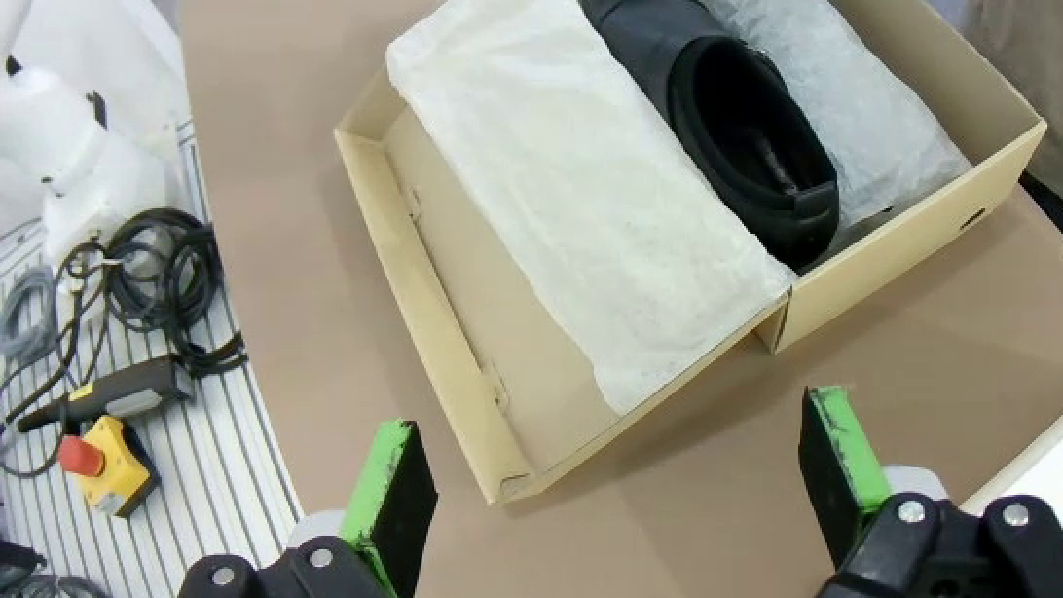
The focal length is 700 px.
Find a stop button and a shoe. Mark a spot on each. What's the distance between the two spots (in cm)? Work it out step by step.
Stop button: at (109, 456), depth ≈ 55.5 cm
Shoe: at (721, 96), depth ≈ 43.0 cm
Difference across the image ≈ 66.3 cm
Depth difference = 55.5 - 43.0 = 12.5 cm
Distance = √(difference across the image² + depth difference²) = √(66.3² + 12.5²) = 67.5 cm
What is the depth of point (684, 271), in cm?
39.6
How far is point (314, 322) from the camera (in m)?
0.513
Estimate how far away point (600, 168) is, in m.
0.436
